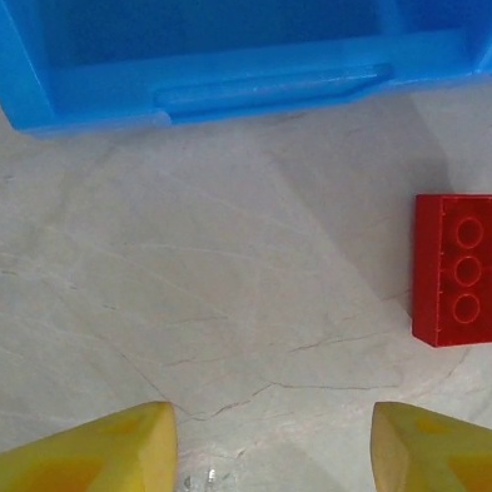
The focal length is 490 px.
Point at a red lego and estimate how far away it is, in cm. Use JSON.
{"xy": [458, 229], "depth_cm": 20.5}
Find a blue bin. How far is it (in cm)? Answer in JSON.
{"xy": [89, 34], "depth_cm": 18.2}
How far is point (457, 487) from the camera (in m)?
0.061
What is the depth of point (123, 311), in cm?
19.6
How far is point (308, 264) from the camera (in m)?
0.212
